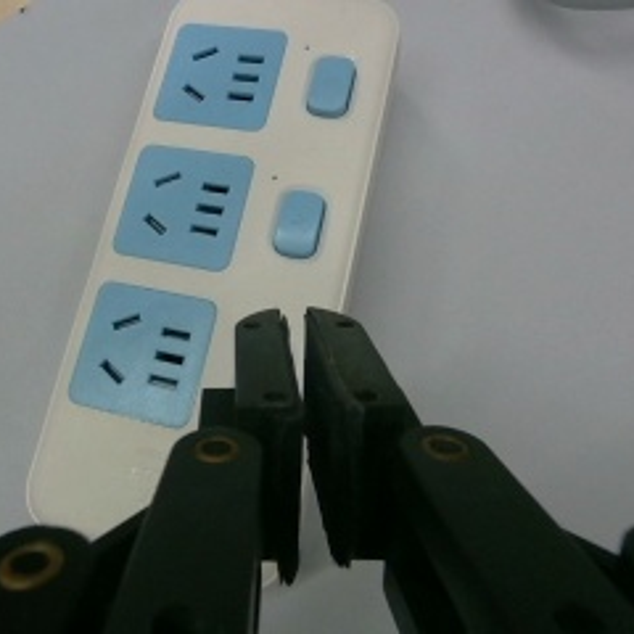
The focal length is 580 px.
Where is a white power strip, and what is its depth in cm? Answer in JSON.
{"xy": [231, 233], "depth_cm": 15.4}
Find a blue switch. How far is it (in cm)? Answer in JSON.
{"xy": [299, 204], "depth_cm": 15.2}
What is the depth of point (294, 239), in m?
0.149
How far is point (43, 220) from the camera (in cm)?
20.2
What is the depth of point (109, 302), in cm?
15.5
